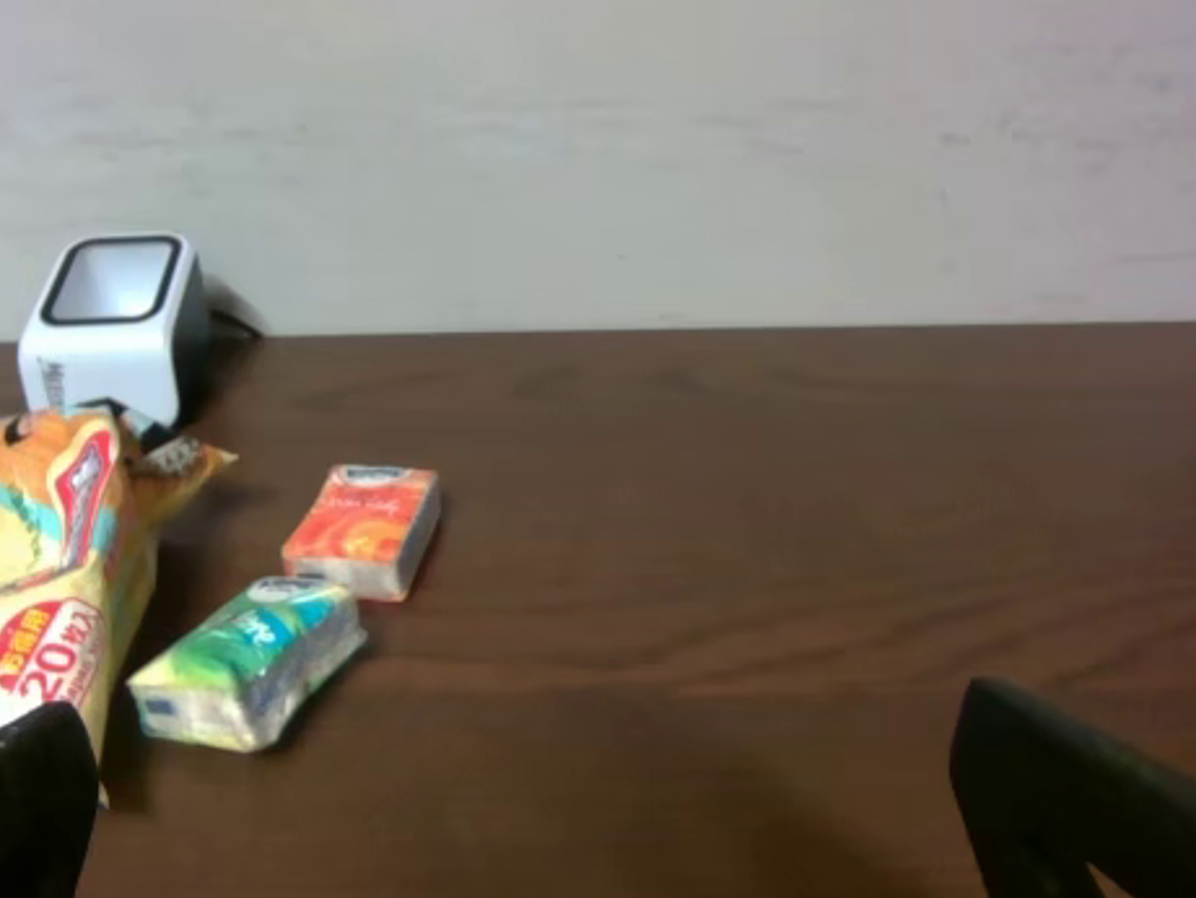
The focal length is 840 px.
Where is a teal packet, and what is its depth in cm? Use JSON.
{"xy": [221, 689], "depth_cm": 28.0}
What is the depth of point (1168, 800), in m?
0.066
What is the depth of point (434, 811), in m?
0.280
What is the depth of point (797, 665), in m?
0.331
